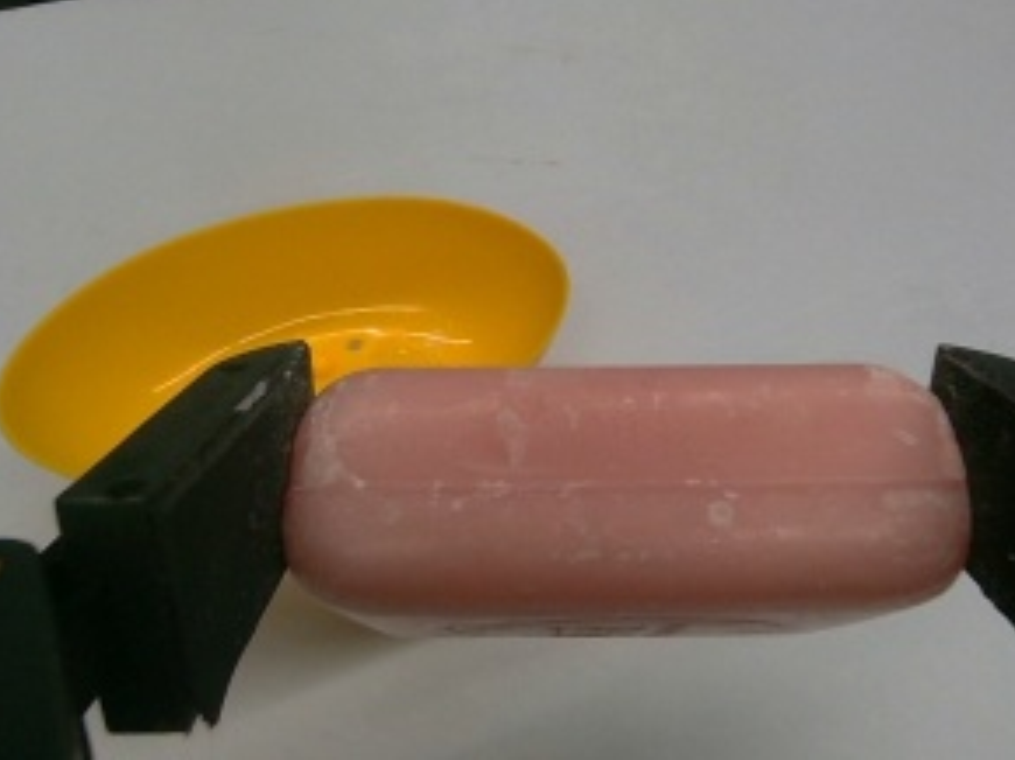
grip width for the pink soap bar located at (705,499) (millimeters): 28
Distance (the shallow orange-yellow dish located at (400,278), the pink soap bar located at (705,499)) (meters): 0.147
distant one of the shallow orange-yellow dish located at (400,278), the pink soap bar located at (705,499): shallow orange-yellow dish
